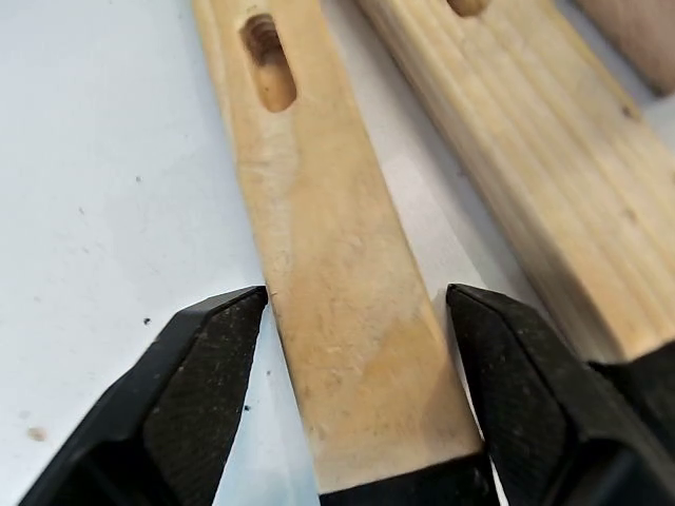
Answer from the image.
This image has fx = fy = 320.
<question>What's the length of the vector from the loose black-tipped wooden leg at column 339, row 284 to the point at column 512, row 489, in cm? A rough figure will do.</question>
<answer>About 6 centimetres apart.</answer>
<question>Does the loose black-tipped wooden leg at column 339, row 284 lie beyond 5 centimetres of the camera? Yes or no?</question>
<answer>yes</answer>
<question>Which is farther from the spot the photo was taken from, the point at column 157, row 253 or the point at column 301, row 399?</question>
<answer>The point at column 157, row 253 is farther.</answer>
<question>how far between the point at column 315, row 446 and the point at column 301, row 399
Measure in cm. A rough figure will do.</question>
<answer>~1 centimetre</answer>
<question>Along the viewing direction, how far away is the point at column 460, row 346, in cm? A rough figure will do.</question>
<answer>Roughly 9 centimetres from the viewpoint.</answer>
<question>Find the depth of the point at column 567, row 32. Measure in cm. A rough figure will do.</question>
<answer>It's roughly 10 centimetres from the lens.</answer>
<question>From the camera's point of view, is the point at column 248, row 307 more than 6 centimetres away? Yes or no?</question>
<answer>yes</answer>
